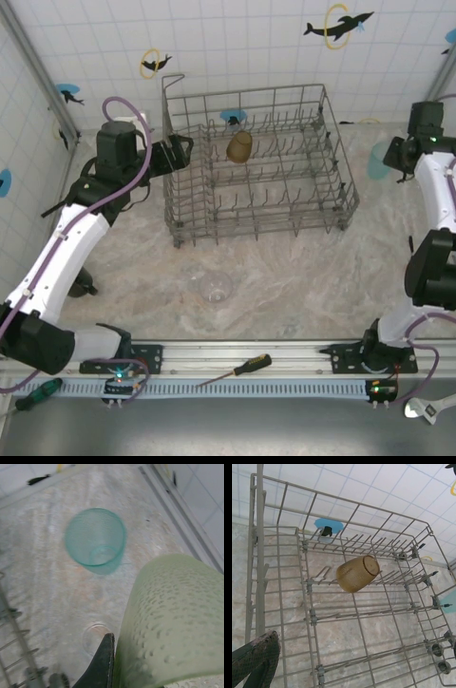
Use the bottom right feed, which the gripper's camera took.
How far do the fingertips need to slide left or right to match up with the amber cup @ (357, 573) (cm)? 2 centimetres to the left.
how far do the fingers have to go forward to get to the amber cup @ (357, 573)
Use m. 0.26 metres.
